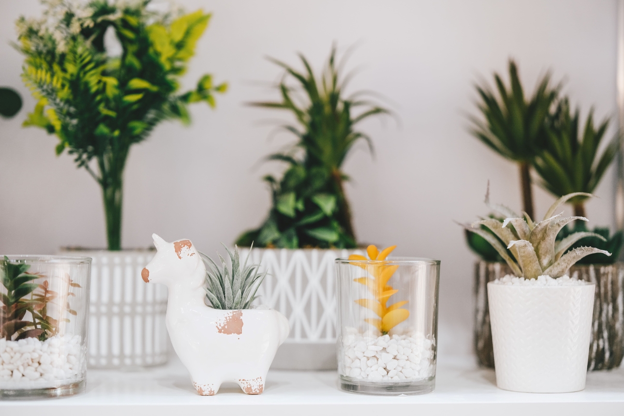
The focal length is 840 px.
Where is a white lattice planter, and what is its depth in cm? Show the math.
Location: (303, 303)
Opposite edges: (291, 249), (314, 369)
Size in pixels = sqrt((314 - 291)**2 + (369 - 249)**2) = 122 px
Real size ~ 10.4 cm
Distance from the camera = focal length * real size / size in pixels = 840 * 10.4 / 122 = 71.6 cm
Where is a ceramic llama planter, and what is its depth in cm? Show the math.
Location: (211, 326)
Opposite edges: (152, 235), (263, 388)
Size in pixels = sqrt((263 - 152)**2 + (388 - 235)**2) = 189 px
Real size ~ 14.0 cm
Distance from the camera = focal length * real size / size in pixels = 840 * 14.0 / 189 = 62.2 cm
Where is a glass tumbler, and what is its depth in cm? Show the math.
Location: (387, 325)
Opposite edges: (387, 394), (388, 259)
Size in pixels = sqrt((388 - 387)**2 + (394 - 259)**2) = 135 px
Real size ~ 10.3 cm
Distance from the camera = focal length * real size / size in pixels = 840 * 10.3 / 135 = 64.1 cm
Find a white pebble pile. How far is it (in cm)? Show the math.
Location: (387, 357)
Opposite edges: (344, 355), (432, 360)
Size in pixels = sqrt((432 - 344)**2 + (360 - 355)**2) = 88 px
Real size ~ 6.5 cm
Distance from the camera = focal length * real size / size in pixels = 840 * 6.5 / 88 = 62.0 cm
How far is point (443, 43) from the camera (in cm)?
85.5
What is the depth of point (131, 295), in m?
0.737
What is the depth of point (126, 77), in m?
0.728
